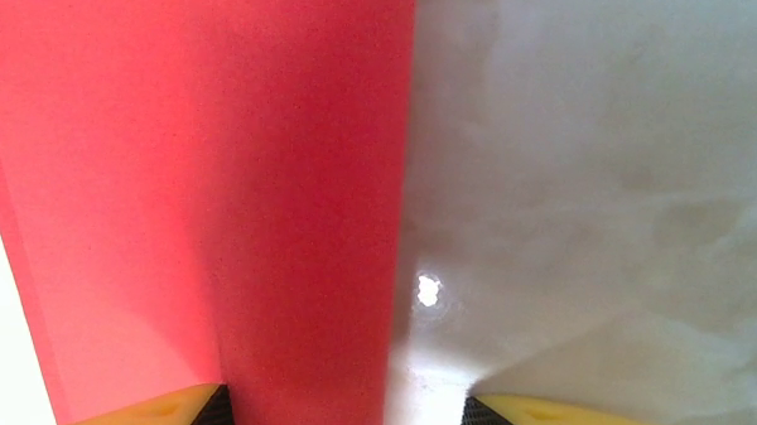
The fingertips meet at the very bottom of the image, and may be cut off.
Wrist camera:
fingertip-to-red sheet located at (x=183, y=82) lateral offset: Left by 1.1 inches.
